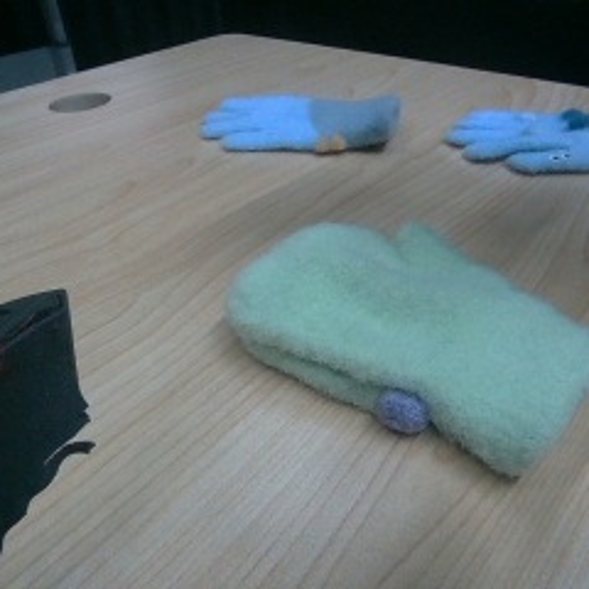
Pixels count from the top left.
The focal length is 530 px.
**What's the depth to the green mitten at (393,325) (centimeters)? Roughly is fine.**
17cm

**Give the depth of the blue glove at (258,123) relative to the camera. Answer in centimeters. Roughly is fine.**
35cm

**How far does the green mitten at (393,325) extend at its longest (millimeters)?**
104mm

